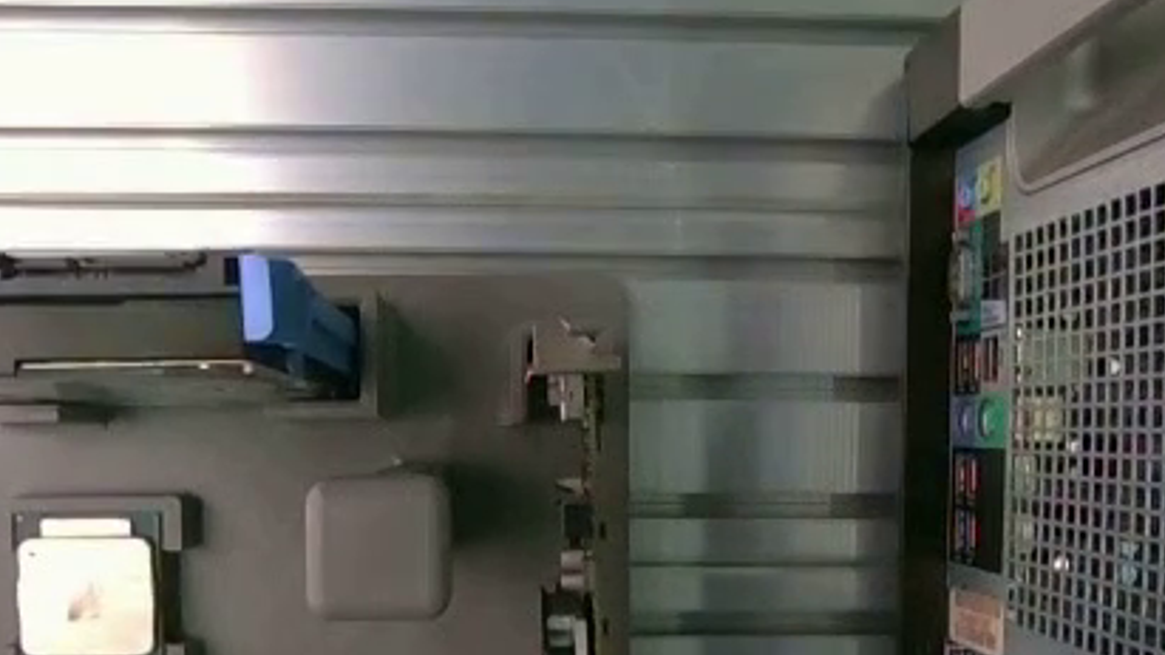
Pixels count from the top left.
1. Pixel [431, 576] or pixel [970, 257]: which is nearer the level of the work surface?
Pixel [970, 257]
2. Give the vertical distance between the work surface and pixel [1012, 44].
Approx. 84 millimetres
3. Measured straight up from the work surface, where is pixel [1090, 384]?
Approx. 95 millimetres
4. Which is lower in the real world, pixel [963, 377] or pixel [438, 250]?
Pixel [438, 250]
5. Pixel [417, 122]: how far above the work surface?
Approx. 0 millimetres
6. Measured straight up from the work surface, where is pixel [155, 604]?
Approx. 22 millimetres
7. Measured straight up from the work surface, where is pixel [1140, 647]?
Approx. 122 millimetres
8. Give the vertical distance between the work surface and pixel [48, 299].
Approx. 156 millimetres
